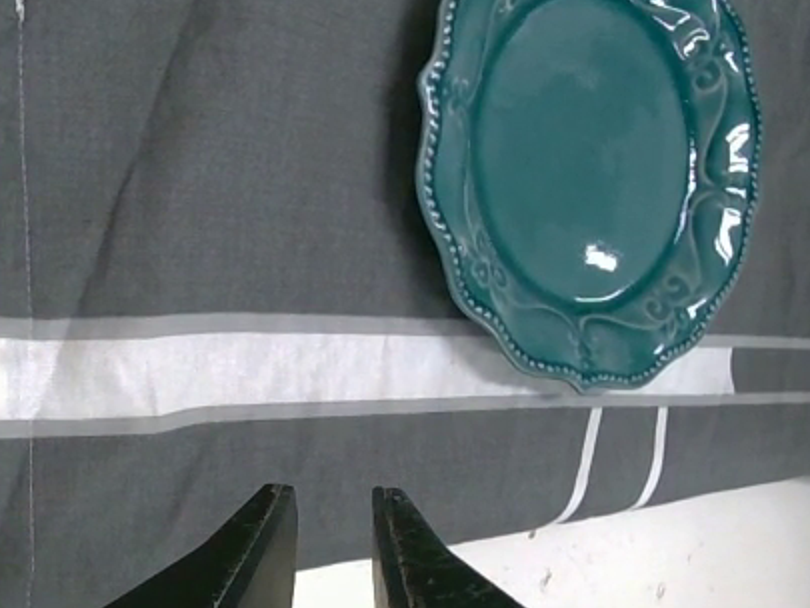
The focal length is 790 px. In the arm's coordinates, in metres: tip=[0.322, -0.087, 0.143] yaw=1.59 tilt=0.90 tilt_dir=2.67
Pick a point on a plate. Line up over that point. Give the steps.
Plate: at (591, 139)
Spot straight below the gripper: (148, 426)
Offset right in the image ~ 0.196 m
Offset up in the image ~ 0.111 m
Image right, in the arm's axes = (cos(yaw), sin(yaw)) = (cos(1.59), sin(1.59)) = (-0.019, 1.000)
Image up, in the arm's axes = (-sin(yaw), cos(yaw)) = (-1.000, -0.019)
Move = offset right * image right + offset up * image up = 0.196 * (-0.019, 1.000) + 0.111 * (-1.000, -0.019) = (-0.115, 0.194) m
Target = tip + move = (0.322, -0.087) + (-0.115, 0.194) = (0.207, 0.107) m
Distance to move = sqrt((-0.115)**2 + 0.194**2) = 0.226 m
Lined up before moving (within 0.02 m)? 0.226 >= 0.02, so no
